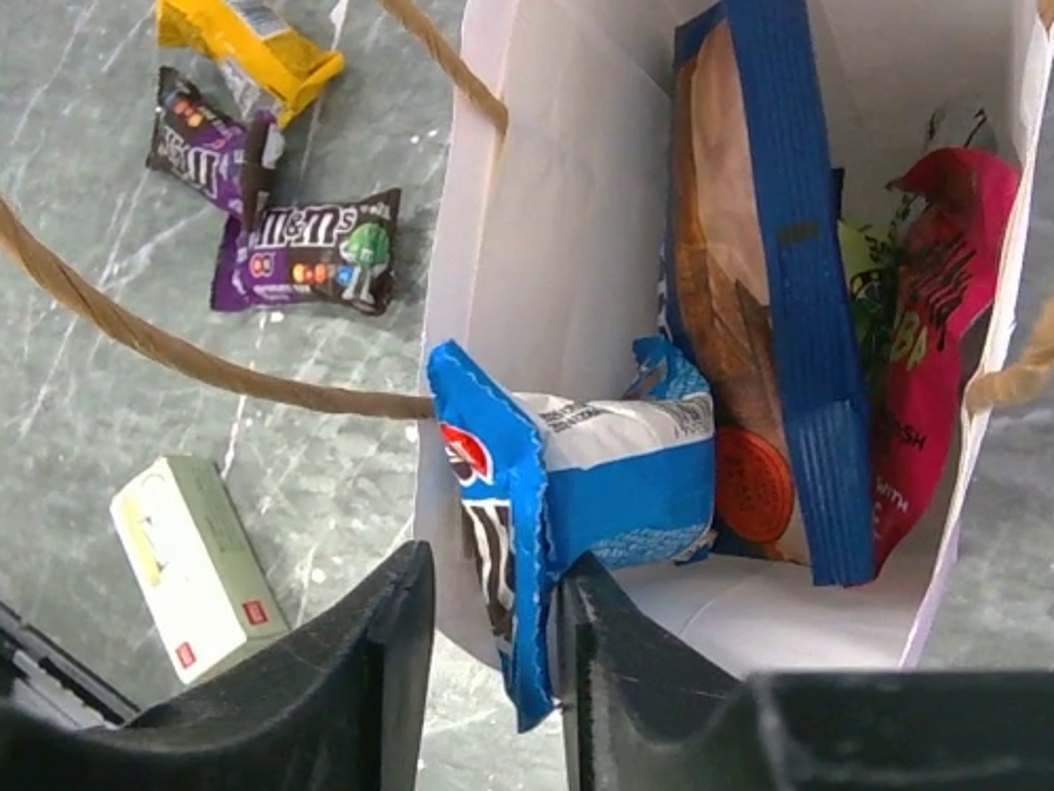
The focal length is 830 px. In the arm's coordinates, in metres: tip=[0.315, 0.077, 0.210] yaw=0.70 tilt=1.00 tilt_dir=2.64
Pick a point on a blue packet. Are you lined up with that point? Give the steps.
Blue packet: pixel (757, 311)
Spot straight below the gripper: (510, 551)
Error right in the picture: about 0.029 m
Error up in the picture: about 0.051 m
Picture right, in the arm's axes = (cos(yaw), sin(yaw)) = (cos(0.70), sin(0.70)) = (0.765, 0.644)
Picture up, in the arm's axes = (-sin(yaw), cos(yaw)) = (-0.644, 0.765)
Move = error right * picture right + error up * picture up = 0.029 * (0.765, 0.644) + 0.051 * (-0.644, 0.765) = (-0.011, 0.058) m
Goal = tip + move = (0.315, 0.077) + (-0.011, 0.058) = (0.304, 0.135) m
Length of the move = sqrt((-0.011)^2 + 0.058^2) = 0.059 m
Lined up (within 0.02 m)? 0.059 >= 0.02, so no
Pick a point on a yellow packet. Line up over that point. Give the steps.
Yellow packet: pixel (270, 64)
Spot straight below the gripper: (510, 551)
Error right in the picture: about -0.239 m
Error up in the picture: about 0.219 m
Picture right, in the arm's axes = (cos(yaw), sin(yaw)) = (cos(0.70), sin(0.70)) = (0.765, 0.644)
Picture up, in the arm's axes = (-sin(yaw), cos(yaw)) = (-0.644, 0.765)
Move = error right * picture right + error up * picture up = -0.239 * (0.765, 0.644) + 0.219 * (-0.644, 0.765) = (-0.324, 0.014) m
Goal = tip + move = (0.315, 0.077) + (-0.324, 0.014) = (-0.009, 0.091) m
Length of the move = sqrt((-0.324)^2 + 0.014^2) = 0.324 m
Lined up before moving (within 0.02 m)? 0.324 >= 0.02, so no
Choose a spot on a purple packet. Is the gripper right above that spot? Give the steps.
Purple packet: pixel (205, 148)
Spot straight below the gripper: (510, 551)
Error right in the picture: about -0.279 m
Error up in the picture: about 0.181 m
Picture right, in the arm's axes = (cos(yaw), sin(yaw)) = (cos(0.70), sin(0.70)) = (0.765, 0.644)
Picture up, in the arm's axes = (-sin(yaw), cos(yaw)) = (-0.644, 0.765)
Move = error right * picture right + error up * picture up = -0.279 * (0.765, 0.644) + 0.181 * (-0.644, 0.765) = (-0.330, -0.041) m
Goal = tip + move = (0.315, 0.077) + (-0.330, -0.041) = (-0.015, 0.036) m
Length of the move = sqrt((-0.330)^2 + (-0.041)^2) = 0.333 m
Lined up (within 0.02 m)? 0.333 >= 0.02, so no
